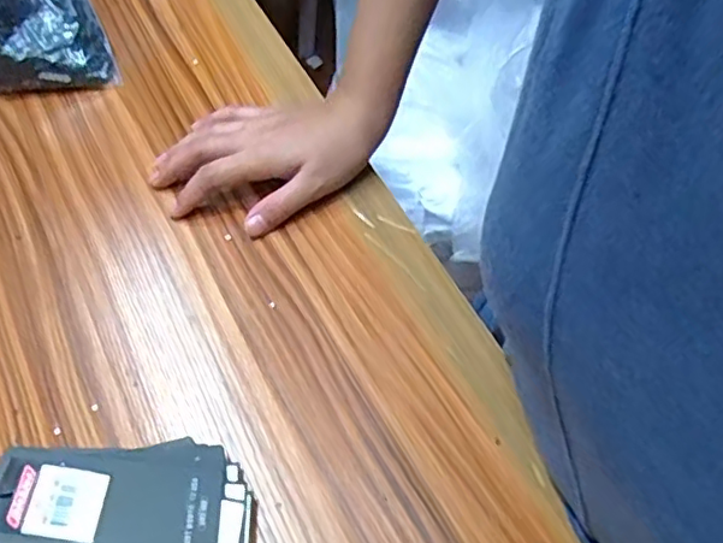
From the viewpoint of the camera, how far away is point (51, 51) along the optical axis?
515 mm

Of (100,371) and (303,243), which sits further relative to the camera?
(303,243)

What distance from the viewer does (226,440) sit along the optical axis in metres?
0.38

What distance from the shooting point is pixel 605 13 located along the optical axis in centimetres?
21.1

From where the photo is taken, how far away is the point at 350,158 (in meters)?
0.46

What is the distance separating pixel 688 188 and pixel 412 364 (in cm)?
21.9

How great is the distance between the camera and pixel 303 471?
0.37 meters

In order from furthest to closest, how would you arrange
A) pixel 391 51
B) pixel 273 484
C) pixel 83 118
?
pixel 83 118 > pixel 391 51 > pixel 273 484

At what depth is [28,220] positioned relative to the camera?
0.46m

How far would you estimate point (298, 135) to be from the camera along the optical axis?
1.496 ft

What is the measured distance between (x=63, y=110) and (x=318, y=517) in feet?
1.25

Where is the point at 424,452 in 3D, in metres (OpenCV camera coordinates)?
(0.033, 0.098, 0.374)

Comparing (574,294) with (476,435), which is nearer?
(574,294)

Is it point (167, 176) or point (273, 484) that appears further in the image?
point (167, 176)

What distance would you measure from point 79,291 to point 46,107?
191mm

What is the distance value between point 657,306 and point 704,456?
0.05 metres

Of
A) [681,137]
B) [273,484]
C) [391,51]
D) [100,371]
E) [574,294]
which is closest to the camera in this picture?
[681,137]

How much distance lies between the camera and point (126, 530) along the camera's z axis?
0.32 meters

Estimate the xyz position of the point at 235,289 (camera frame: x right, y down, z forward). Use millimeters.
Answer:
(-81, 12, 437)

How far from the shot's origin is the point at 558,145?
0.24m

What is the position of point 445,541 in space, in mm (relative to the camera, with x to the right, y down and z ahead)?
(43, 138, 352)

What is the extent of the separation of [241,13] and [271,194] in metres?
0.23

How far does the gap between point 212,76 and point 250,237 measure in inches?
7.44
